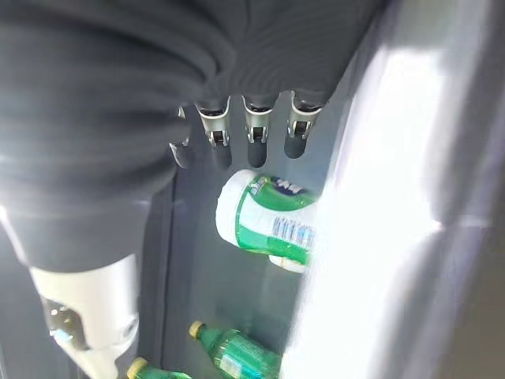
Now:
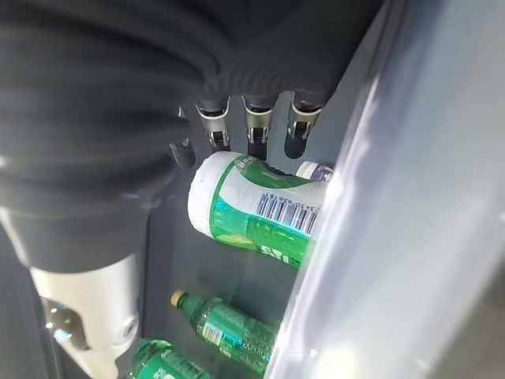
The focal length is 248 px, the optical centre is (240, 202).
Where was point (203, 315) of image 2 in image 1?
[221, 347]
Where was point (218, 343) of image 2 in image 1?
[236, 375]
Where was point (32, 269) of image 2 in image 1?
on the gripper
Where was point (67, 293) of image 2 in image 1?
on the gripper
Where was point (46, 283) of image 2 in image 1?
on the gripper
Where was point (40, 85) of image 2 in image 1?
on the gripper
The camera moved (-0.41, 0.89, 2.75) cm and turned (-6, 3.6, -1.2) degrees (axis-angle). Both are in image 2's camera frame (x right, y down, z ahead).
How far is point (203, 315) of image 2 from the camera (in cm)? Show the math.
Same point in image 1: (221, 347)
Lens distortion: small
With the camera's turn undone = (221, 347) rotated by (6, -3.6, 1.2) degrees = (204, 314)
Shift in x = 204 - 203 = 1 px, too small to triangulate
Depth ~ 34.6 cm
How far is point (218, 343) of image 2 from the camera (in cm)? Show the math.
Same point in image 1: (236, 375)
Lens distortion: small
With the camera's turn undone = (236, 375) rotated by (6, -3.6, 1.2) degrees = (218, 339)
Shift in y = 339 - 343 = -4 px, too small to triangulate
Depth ~ 33.1 cm
